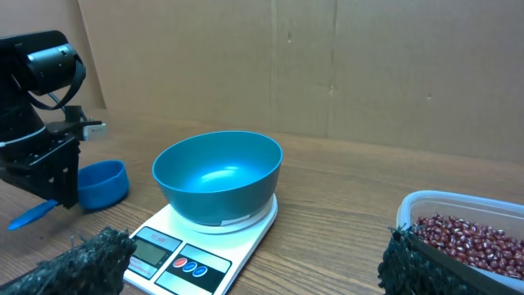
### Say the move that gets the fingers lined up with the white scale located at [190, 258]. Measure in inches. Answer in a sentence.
For the TCP to aim directly at the white scale, the required in-plane correction is 3.1 in to the left and 6.7 in down.

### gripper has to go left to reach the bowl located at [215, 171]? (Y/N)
Y

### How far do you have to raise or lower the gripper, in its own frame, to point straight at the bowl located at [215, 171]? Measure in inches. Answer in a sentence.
In the gripper's frame, the vertical correction needed to align with the bowl located at [215, 171] is 5.5 in down.

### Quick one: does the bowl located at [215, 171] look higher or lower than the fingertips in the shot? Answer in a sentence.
The bowl located at [215, 171] is higher in the shot.

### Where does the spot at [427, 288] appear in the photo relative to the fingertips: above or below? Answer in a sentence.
The spot at [427, 288] appears below the fingertips in the photo.

